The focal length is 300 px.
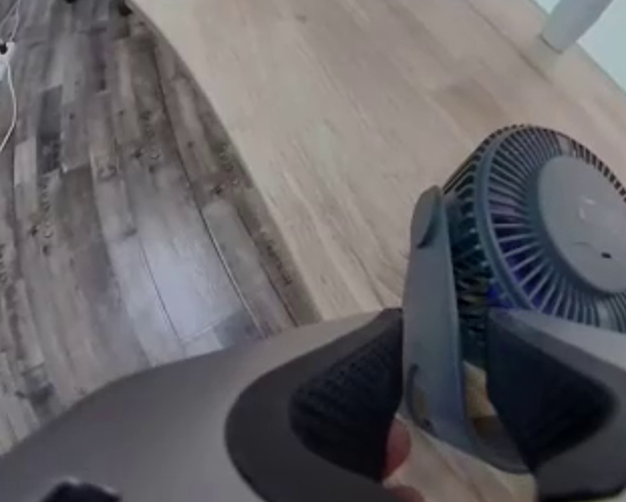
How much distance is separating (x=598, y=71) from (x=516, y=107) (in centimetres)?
37.7

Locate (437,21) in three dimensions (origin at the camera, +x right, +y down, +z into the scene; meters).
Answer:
(0.138, -0.292, 0.295)

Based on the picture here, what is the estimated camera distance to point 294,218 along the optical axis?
201 mm

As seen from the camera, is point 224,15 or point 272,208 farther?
point 224,15

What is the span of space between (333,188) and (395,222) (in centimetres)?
4.8

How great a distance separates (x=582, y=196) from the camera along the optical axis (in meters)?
0.09

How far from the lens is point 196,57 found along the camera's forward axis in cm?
23.3

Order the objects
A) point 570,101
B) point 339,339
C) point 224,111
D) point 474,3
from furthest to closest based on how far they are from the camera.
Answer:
point 474,3, point 570,101, point 224,111, point 339,339

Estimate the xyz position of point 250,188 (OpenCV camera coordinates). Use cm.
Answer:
(-4.1, -3.8, 20.6)

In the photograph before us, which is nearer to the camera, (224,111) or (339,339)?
(339,339)

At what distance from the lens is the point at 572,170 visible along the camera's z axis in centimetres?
9.6

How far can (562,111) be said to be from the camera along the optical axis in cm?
27.2

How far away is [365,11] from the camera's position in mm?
280

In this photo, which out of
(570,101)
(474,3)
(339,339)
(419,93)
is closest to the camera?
(339,339)

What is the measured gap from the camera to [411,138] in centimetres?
22.8

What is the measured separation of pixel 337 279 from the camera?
191mm

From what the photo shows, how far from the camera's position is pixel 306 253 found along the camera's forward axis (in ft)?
0.64

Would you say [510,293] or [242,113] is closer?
[510,293]

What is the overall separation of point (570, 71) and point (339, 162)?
0.46 metres

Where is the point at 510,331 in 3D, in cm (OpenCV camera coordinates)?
(5.3, 2.7, 7.7)

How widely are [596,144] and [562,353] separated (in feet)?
1.28

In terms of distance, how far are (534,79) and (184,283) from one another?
0.46 m

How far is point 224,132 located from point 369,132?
0.11m
